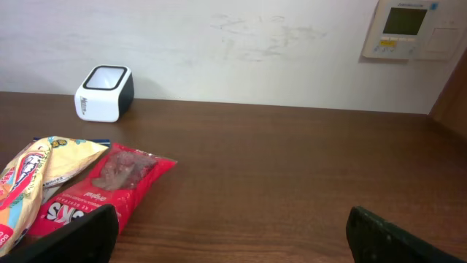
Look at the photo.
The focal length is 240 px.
- the glossy red plastic packet side relative to gripper (left/right): left
- the glossy red plastic packet along-axis offset from the fingertips: 19 cm
